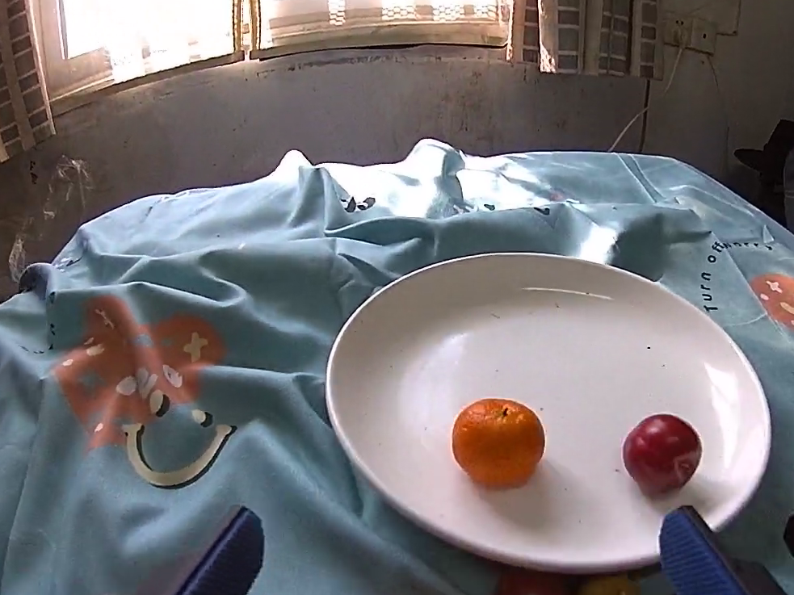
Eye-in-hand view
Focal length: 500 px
Which side of the red fruit @ (663, 447) needs a block so the orange @ (497, 436) can't slide sideways into it, left or right, from the camera's view?
Answer:
Left.
With columns numbered from the left edge, is the column shift that would bring the red fruit @ (663, 447) to the centre negative or positive?
Answer:
Negative.
